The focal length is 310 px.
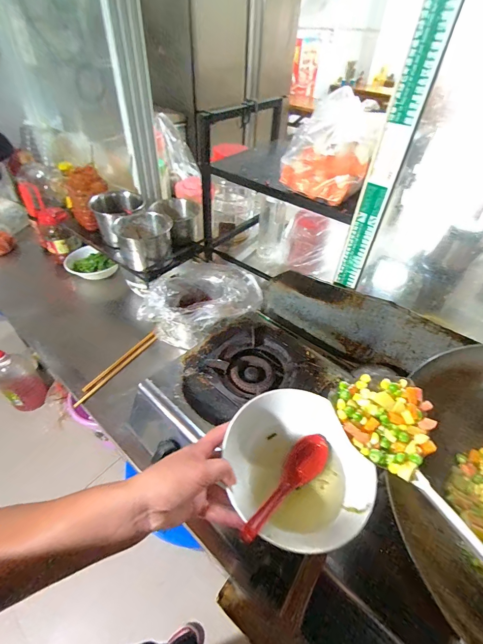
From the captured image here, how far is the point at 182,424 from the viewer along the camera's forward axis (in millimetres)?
535

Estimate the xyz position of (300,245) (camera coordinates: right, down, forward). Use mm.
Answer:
(176, -231, 937)

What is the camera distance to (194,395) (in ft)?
1.805

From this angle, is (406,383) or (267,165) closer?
(406,383)

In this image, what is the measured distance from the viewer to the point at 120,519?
283 millimetres

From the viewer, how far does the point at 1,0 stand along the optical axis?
36.32 inches

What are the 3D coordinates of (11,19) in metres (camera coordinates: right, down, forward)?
(-0.679, -0.894, 0.923)

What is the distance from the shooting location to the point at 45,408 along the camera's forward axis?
59.49 inches

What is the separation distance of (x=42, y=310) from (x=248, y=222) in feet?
2.440

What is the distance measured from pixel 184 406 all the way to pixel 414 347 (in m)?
0.441

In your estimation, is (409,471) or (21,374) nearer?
(409,471)

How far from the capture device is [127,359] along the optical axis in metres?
0.750

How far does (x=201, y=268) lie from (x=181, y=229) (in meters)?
0.110

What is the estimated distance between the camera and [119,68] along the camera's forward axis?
711mm

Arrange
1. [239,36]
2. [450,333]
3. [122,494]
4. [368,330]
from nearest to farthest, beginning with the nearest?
[122,494], [450,333], [368,330], [239,36]

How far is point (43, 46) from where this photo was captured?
1633 millimetres

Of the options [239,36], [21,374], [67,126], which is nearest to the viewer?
[67,126]

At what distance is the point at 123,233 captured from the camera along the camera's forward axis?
767mm

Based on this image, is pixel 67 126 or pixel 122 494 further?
pixel 67 126

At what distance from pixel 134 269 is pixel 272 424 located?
1.790 feet

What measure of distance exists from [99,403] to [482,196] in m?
1.080

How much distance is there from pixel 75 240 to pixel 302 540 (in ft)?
3.212

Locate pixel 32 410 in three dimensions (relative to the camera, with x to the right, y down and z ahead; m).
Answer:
(-1.008, 0.428, 1.505)
